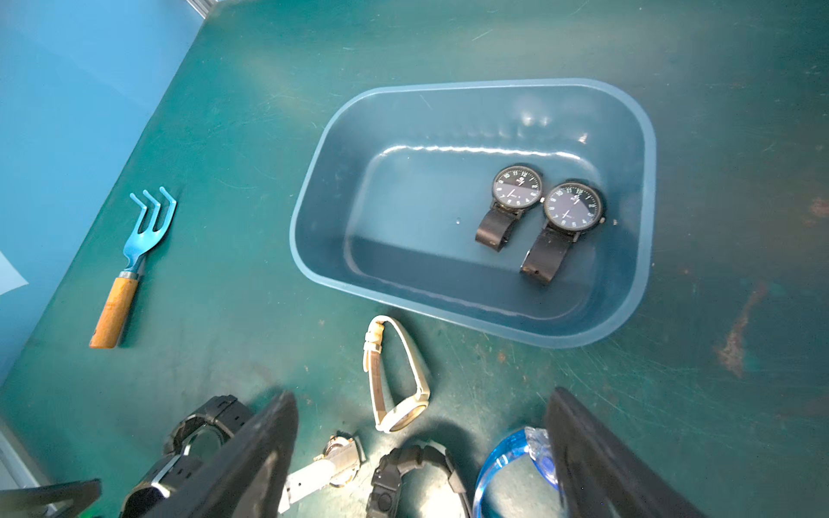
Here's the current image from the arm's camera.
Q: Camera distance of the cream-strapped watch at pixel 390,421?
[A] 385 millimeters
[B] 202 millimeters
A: [B] 202 millimeters
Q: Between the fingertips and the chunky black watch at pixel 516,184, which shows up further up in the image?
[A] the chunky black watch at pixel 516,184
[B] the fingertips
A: [A] the chunky black watch at pixel 516,184
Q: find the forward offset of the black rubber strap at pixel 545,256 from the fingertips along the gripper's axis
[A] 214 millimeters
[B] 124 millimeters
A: [B] 124 millimeters
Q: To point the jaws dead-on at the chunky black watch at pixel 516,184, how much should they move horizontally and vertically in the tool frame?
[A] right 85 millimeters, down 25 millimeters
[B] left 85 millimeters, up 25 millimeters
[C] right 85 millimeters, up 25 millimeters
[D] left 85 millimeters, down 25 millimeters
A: [C] right 85 millimeters, up 25 millimeters
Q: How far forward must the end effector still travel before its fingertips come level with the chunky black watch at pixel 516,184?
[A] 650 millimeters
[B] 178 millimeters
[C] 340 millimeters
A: [B] 178 millimeters
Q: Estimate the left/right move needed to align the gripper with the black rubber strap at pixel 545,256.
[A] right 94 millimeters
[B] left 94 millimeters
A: [A] right 94 millimeters
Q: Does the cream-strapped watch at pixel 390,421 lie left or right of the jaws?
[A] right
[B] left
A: [B] left
